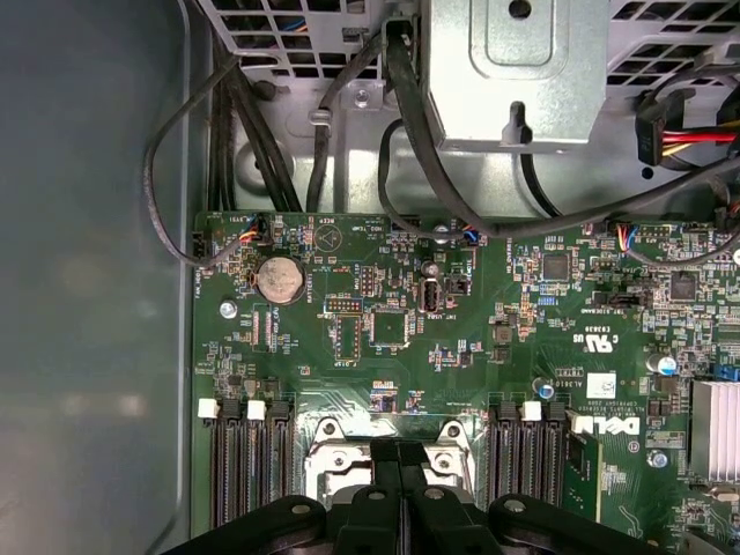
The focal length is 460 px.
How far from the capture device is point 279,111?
0.22 meters

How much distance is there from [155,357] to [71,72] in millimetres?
102

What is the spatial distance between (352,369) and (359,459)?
0.04 m

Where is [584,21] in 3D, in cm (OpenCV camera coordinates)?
(5.8, -7.0, 12.1)

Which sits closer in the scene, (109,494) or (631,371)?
(109,494)

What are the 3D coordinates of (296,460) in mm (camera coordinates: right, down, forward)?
(-33, 80, 206)

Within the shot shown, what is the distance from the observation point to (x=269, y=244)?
205 millimetres

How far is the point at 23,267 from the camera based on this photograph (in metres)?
0.11

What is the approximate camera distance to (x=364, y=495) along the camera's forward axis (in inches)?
4.37

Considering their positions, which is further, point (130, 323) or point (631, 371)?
point (631, 371)

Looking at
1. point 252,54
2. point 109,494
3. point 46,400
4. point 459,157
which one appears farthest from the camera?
point 459,157

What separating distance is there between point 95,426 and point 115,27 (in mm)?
126

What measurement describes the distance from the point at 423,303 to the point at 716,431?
13.8cm

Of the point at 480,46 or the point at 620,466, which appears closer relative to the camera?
the point at 480,46

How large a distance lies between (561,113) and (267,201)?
0.14 meters

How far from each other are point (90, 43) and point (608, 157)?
214 millimetres

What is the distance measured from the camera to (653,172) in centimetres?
21.7

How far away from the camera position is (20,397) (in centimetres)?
10.8

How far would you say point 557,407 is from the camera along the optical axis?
187 millimetres

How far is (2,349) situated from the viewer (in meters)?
0.10

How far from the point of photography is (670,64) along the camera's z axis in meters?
0.19

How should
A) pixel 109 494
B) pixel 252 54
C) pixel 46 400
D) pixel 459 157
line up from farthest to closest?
pixel 459 157, pixel 252 54, pixel 109 494, pixel 46 400

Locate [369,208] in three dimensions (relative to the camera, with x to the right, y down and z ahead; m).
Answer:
(0.000, -0.035, 0.218)
